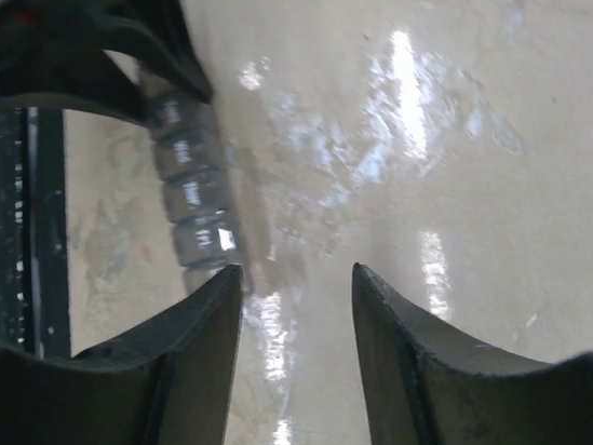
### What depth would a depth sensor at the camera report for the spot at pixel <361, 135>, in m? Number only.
0.291

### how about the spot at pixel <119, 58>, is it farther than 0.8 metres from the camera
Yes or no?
no

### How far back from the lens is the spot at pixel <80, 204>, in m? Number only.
0.334

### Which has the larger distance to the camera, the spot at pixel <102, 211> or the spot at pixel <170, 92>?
spot at pixel <102, 211>

